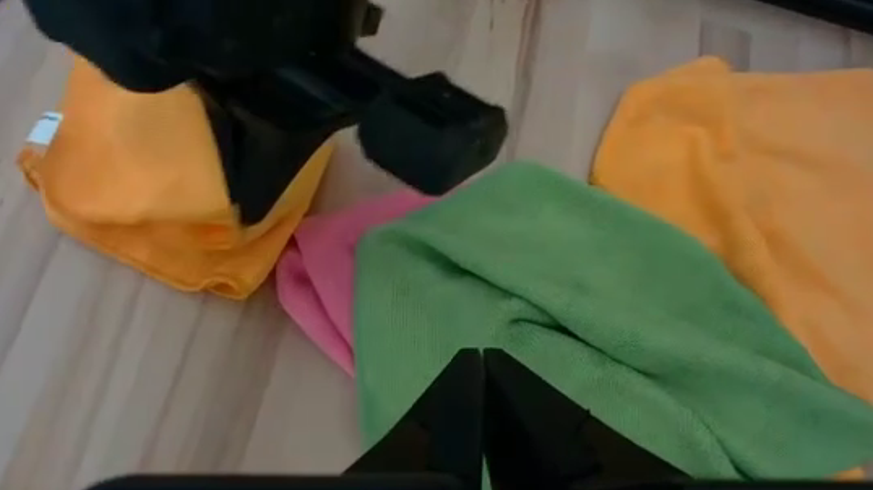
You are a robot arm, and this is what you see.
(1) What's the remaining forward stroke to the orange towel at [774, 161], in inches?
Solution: 12.1
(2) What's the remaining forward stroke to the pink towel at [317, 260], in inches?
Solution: 7.6
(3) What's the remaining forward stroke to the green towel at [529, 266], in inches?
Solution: 8.1
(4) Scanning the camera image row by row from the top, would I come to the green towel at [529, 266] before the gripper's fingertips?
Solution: yes
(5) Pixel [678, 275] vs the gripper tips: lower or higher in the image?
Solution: higher
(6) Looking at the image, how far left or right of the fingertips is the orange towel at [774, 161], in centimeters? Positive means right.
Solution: 24.1
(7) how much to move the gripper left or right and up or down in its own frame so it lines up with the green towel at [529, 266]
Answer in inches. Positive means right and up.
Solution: 1.7, -1.6
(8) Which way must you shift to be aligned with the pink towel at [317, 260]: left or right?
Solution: left
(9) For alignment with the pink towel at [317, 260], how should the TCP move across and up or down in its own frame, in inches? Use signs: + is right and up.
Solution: -3.3, -1.3
